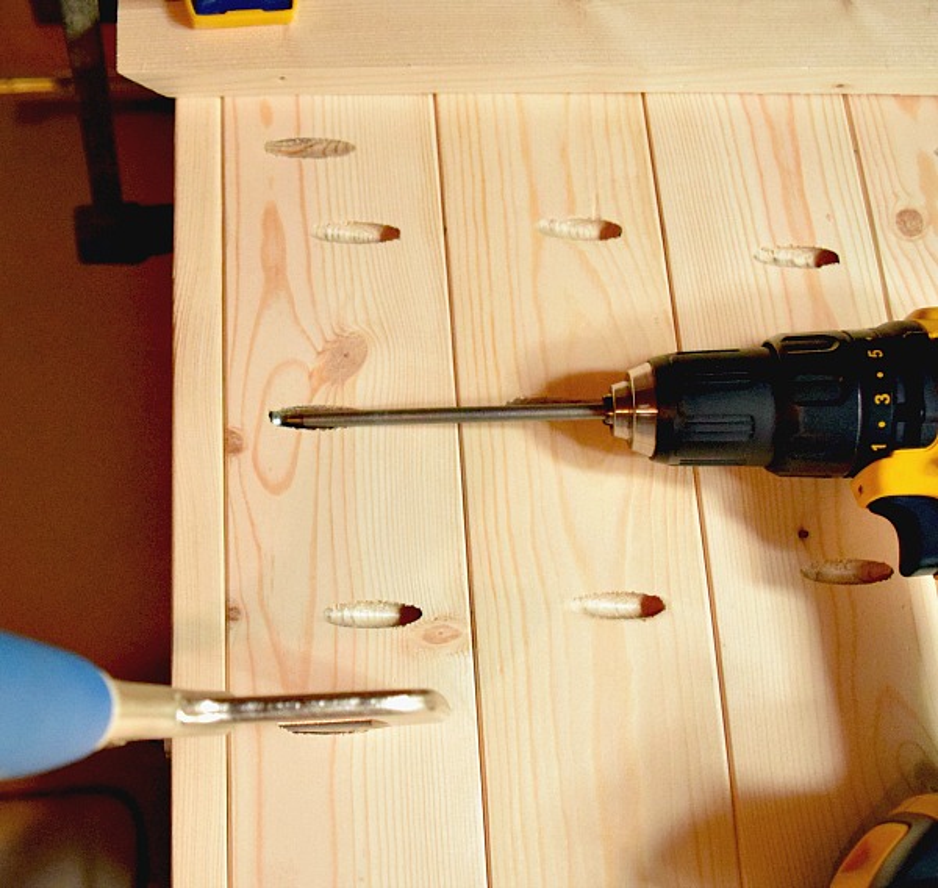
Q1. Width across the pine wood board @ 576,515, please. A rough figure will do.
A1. About 3in

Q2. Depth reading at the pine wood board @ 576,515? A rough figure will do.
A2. About 22in

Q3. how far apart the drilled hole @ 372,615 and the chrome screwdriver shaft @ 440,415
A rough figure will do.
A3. About 3in

